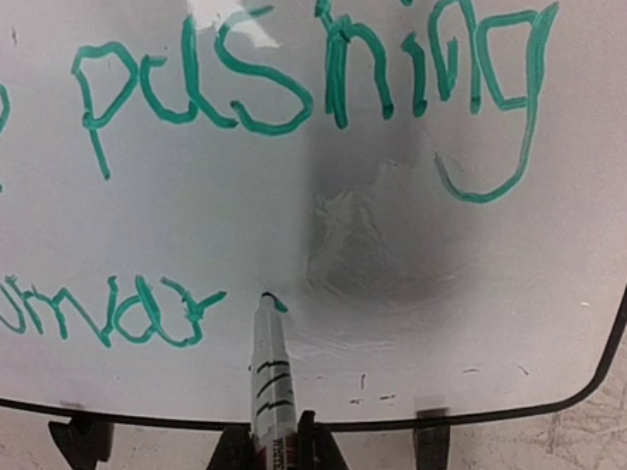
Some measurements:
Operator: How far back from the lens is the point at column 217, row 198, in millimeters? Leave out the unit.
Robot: 135
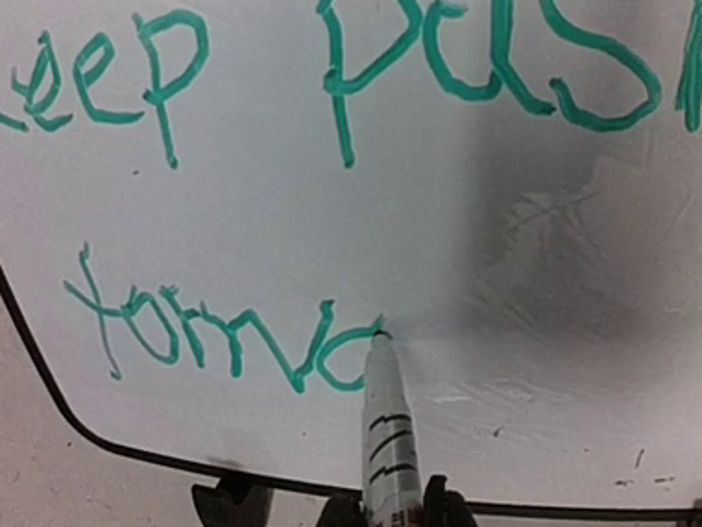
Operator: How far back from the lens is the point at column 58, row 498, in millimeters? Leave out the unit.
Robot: 248
